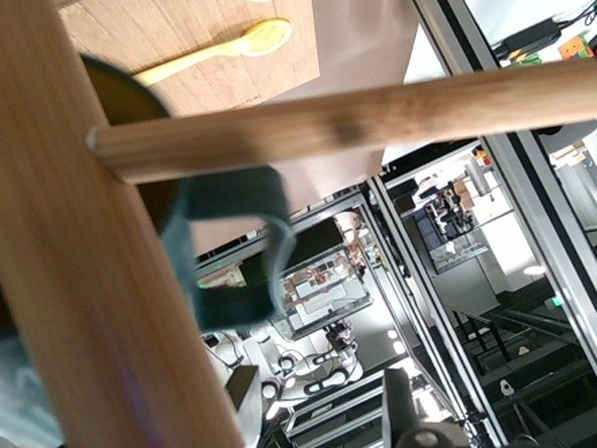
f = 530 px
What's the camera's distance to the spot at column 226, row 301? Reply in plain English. Roughly 17.6 cm from the viewpoint.
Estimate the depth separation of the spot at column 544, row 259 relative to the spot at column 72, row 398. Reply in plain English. by 41.7 cm
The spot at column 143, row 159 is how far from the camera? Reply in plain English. 8.5 cm or so.
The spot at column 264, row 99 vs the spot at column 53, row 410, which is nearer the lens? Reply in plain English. Pretty sure it's the spot at column 53, row 410.
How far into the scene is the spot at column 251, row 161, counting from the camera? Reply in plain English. Approximately 8.4 cm.
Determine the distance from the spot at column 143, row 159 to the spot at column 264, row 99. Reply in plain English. roughly 63.2 cm
